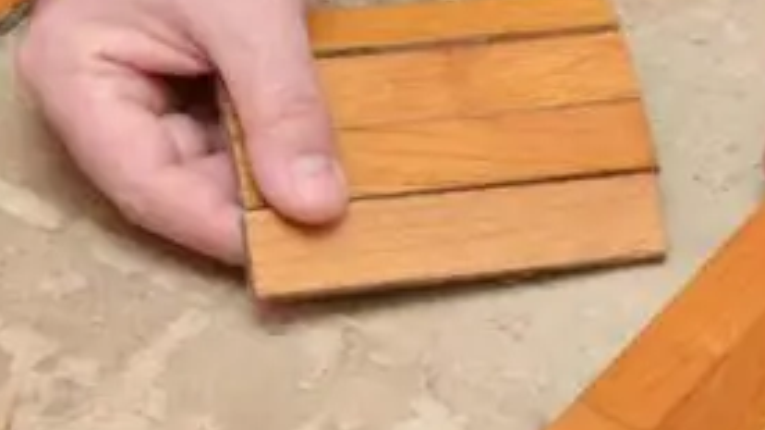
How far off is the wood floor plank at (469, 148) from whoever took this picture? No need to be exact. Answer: 1.5m
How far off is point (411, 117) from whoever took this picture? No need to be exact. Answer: 1.5m
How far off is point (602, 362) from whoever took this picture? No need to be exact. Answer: 1.5m
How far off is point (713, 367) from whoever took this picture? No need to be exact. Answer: 1.4m
